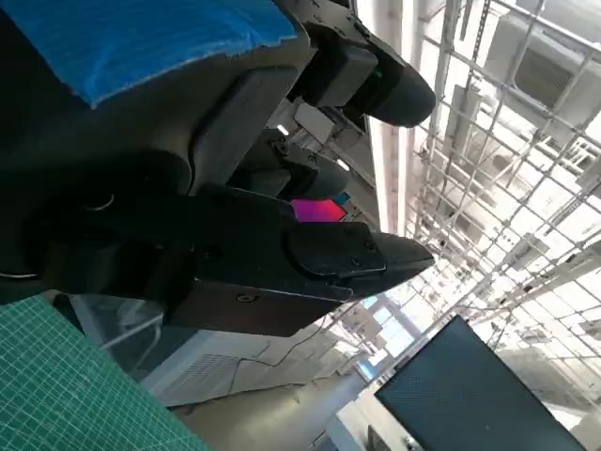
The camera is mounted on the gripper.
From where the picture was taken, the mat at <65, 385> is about 35 cm away.
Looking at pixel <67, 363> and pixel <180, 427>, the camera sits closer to pixel <67, 363>.
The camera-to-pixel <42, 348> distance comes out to 36 cm.
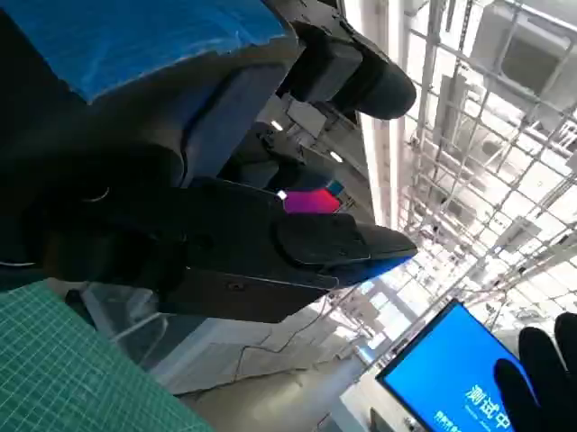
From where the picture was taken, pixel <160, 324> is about 123 cm away.
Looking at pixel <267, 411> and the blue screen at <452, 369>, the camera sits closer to the blue screen at <452, 369>.
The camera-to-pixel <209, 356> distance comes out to 134 cm.
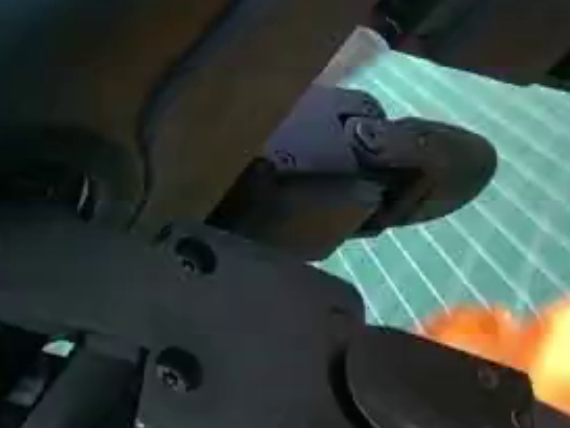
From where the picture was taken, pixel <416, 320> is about 24 cm away.
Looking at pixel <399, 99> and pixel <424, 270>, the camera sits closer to pixel <424, 270>.
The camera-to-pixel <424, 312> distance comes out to 24 cm.
